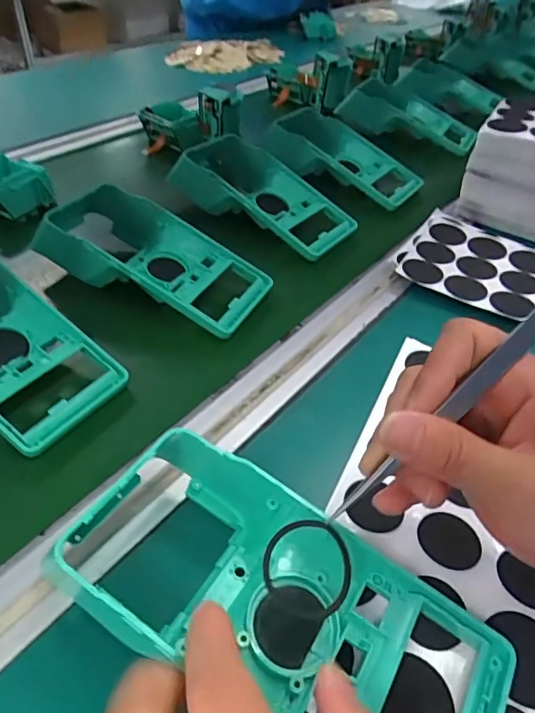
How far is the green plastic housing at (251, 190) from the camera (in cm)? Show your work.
Opposite edges: (186, 149), (334, 248)
Real size ≈ 17.5 cm
Apparent size = sqrt((334 - 186)^2 + (248 - 149)^2) = 178 px
Focal length ≈ 510 px
Distance = focal length * real size / apparent size = 510 * 17.5 / 178 = 50.1 cm
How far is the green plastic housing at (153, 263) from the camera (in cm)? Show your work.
Opposite edges: (48, 212), (252, 313)
Real size ≈ 18.2 cm
Apparent size = sqrt((252 - 48)^2 + (313 - 212)^2) = 228 px
Distance = focal length * real size / apparent size = 510 * 18.2 / 228 = 40.7 cm
